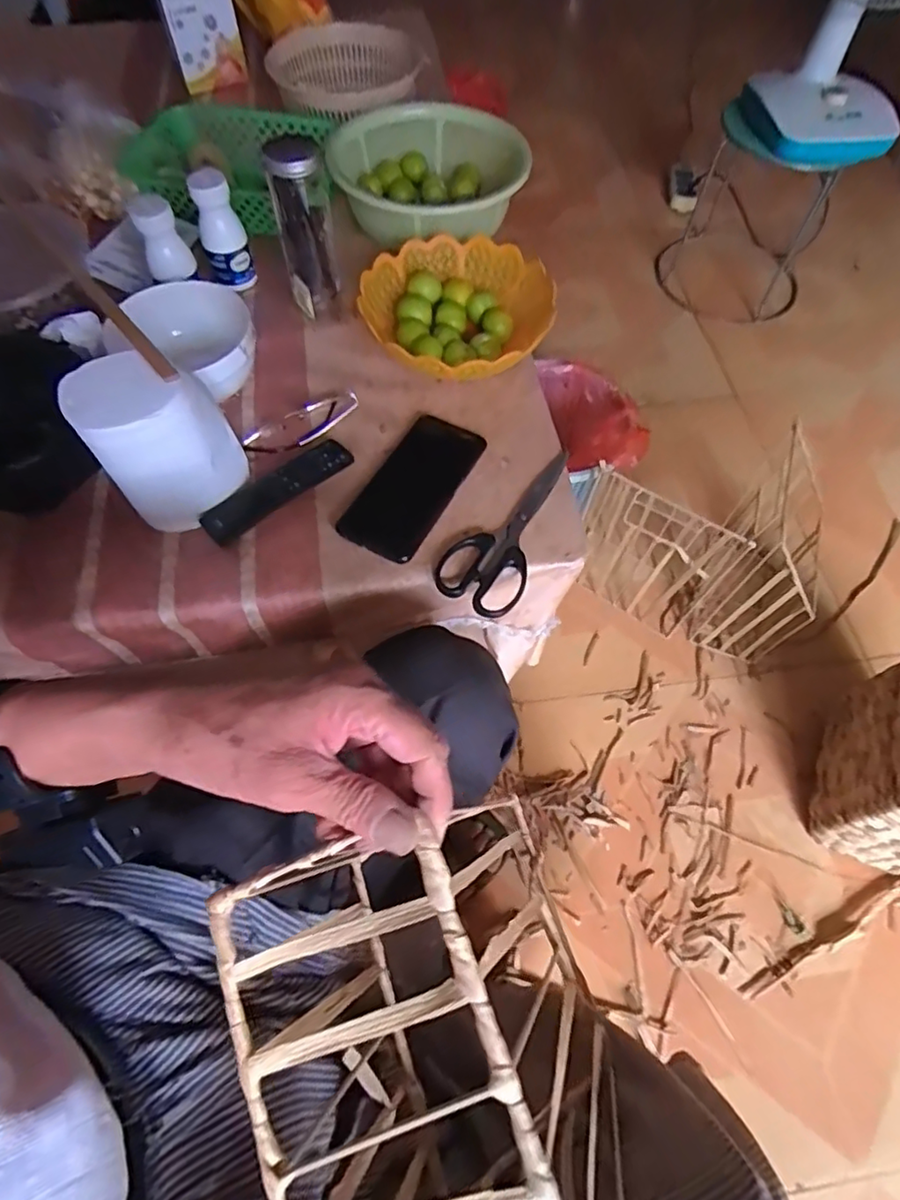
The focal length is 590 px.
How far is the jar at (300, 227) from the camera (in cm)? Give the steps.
Opposite edges: (287, 134), (327, 318)
Real size across the view ≈ 19.4 cm
Size in pixels = √((327 - 287)² + (318 - 134)²) = 188 px
Distance from the camera = focal length · real size / size in pixels = 590 · 19.4 / 188 = 60.9 cm
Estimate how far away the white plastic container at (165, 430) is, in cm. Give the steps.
Opposite edges: (79, 367), (198, 527)
Real size across the view ≈ 16.6 cm
Size in pixels = √((198 - 79)² + (527 - 367)²) = 199 px
Distance from the camera = focal length · real size / size in pixels = 590 · 16.6 / 199 = 49.2 cm
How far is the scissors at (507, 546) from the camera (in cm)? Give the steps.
Opposite edges: (433, 578), (566, 463)
Real size across the view ≈ 16.0 cm
Size in pixels = √((566 - 433)² + (578 - 463)²) = 176 px
Distance from the camera = focal length · real size / size in pixels = 590 · 16.0 / 176 = 53.6 cm
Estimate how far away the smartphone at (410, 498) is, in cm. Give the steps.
Opposite edges: (454, 424), (367, 550)
Real size across the view ≈ 14.3 cm
Size in pixels = √((454 - 367)² + (550 - 424)²) = 153 px
Distance from the camera = focal length · real size / size in pixels = 590 · 14.3 / 153 = 55.1 cm
